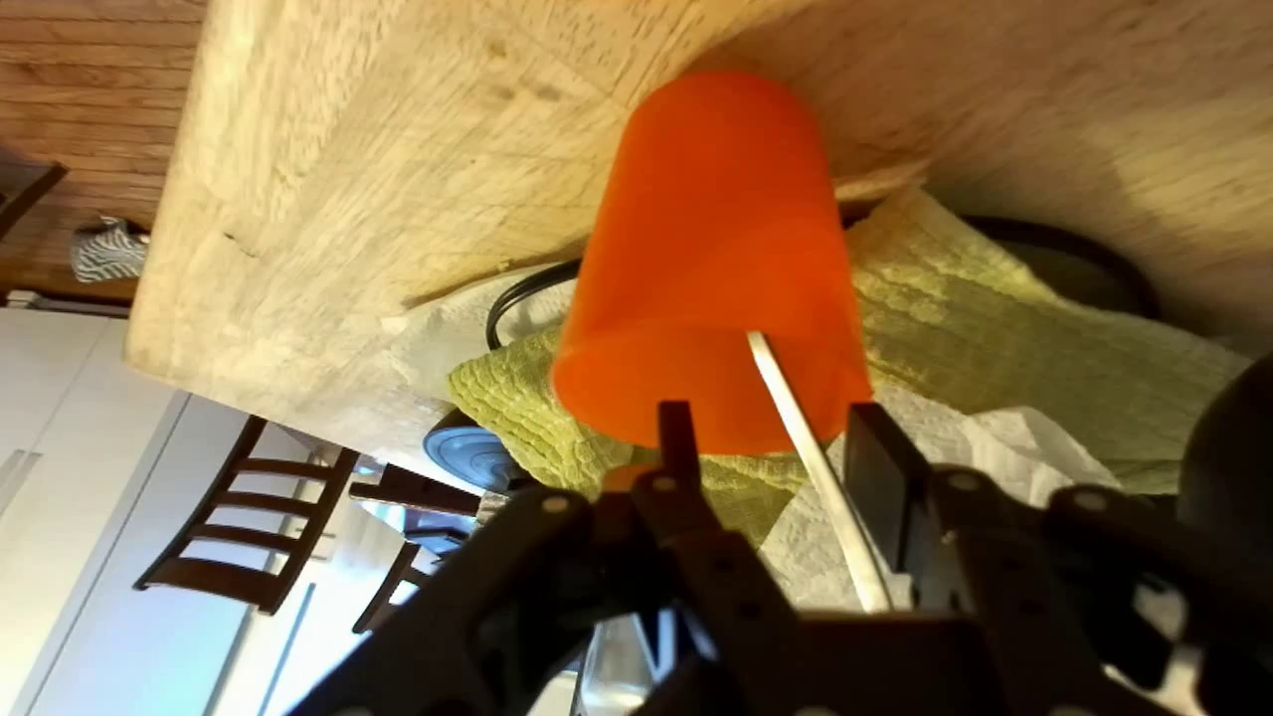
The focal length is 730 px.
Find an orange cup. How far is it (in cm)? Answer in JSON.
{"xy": [718, 255], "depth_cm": 15.3}
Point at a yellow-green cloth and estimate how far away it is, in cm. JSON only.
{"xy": [979, 341], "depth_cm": 23.7}
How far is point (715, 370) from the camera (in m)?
0.20
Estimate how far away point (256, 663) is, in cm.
253.0
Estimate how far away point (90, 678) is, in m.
2.12
